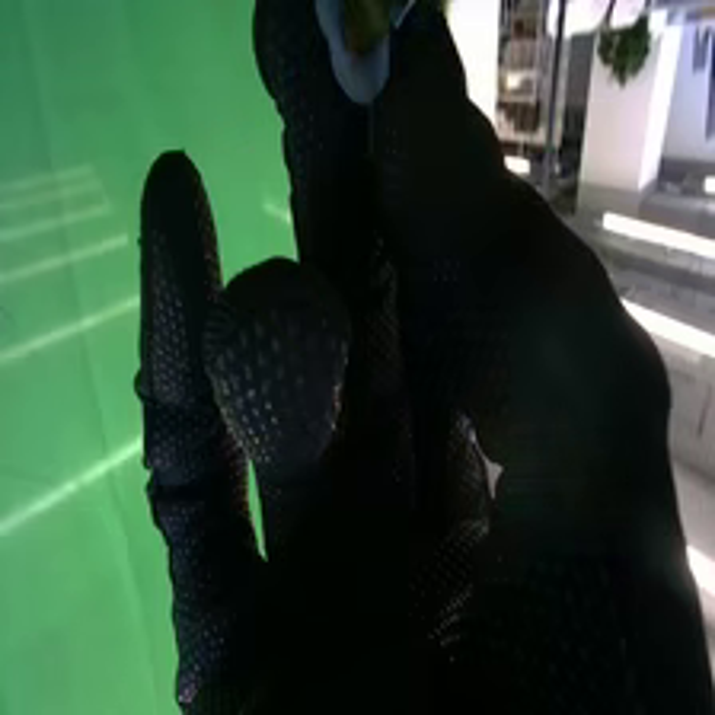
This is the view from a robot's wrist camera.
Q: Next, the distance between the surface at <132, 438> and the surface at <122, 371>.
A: 6.6 centimeters
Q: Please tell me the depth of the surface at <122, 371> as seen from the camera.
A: 57.2 centimeters
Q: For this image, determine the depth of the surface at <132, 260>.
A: 56.0 centimeters
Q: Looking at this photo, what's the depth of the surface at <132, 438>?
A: 59.2 centimeters
